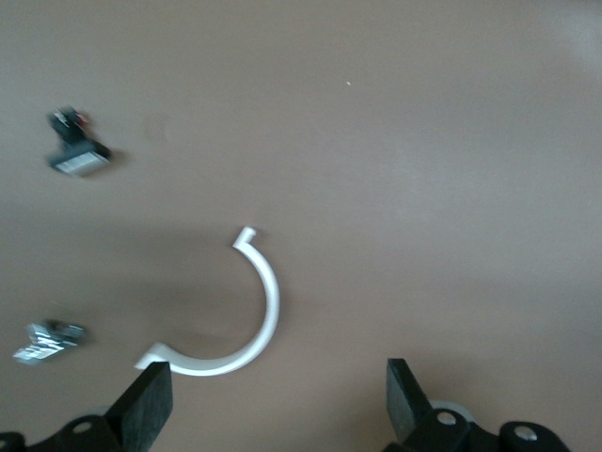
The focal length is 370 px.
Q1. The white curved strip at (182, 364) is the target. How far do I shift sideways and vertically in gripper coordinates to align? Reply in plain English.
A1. To center the white curved strip at (182, 364) on the tool axis, the gripper moves 12.5 cm to the left and 10.9 cm down.

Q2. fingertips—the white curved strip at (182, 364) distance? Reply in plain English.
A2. From the end effector fingertips to the white curved strip at (182, 364) it is 28.6 cm.

